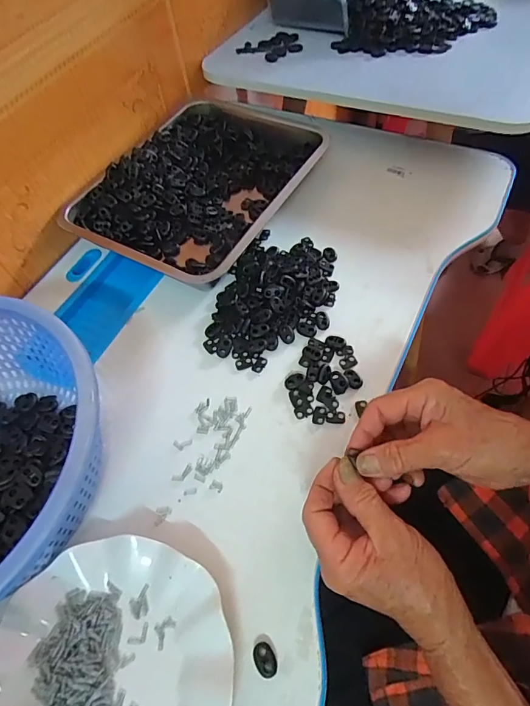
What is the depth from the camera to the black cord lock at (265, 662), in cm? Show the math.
Edge pixels: (258, 642), (272, 678)
Real size across the line of sight ~ 2.8 cm
Size in pixels = sqrt((272 - 258)**2 + (678 - 642)**2) = 39 px
Focal length ~ 420 px
Distance from the camera = focal length * real size / size in pixels = 420 * 2.8 / 39 = 30.2 cm
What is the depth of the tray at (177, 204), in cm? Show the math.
Edge pixels: (59, 223), (327, 140)
Real size across the line of sight ~ 36.4 cm
Size in pixels = sqrt((327 - 59)**2 + (223 - 140)**2) = 281 px
Distance from the camera = focal length * real size / size in pixels = 420 * 36.4 / 281 = 54.4 cm
